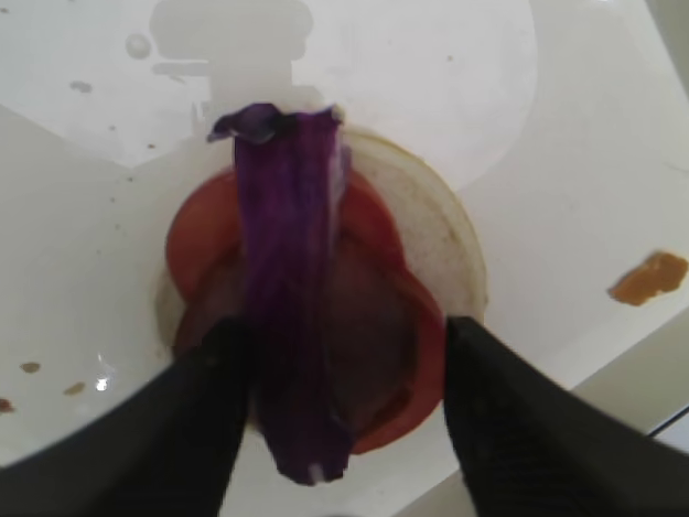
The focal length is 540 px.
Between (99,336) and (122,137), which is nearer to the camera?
(122,137)

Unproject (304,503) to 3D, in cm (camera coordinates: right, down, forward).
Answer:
(-1.4, 8.6, 19.6)

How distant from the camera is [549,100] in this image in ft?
0.501

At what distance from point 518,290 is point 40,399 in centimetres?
15.0

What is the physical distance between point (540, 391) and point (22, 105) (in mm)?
133

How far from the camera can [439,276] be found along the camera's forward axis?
0.491ft

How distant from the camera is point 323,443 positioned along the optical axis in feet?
0.420

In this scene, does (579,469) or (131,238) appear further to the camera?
(131,238)

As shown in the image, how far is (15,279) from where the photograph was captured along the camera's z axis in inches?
5.85

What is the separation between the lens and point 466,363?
0.339 ft

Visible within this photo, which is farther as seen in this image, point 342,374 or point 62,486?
point 342,374

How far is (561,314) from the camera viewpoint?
0.181m

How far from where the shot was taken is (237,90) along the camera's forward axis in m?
0.138

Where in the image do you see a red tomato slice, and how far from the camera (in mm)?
(201, 230), 126 mm

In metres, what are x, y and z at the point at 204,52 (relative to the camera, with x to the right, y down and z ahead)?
(-0.035, -0.052, 0.134)

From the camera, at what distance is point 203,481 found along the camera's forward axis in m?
0.090

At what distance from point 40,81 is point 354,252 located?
8.7 centimetres

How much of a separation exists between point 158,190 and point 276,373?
0.198ft
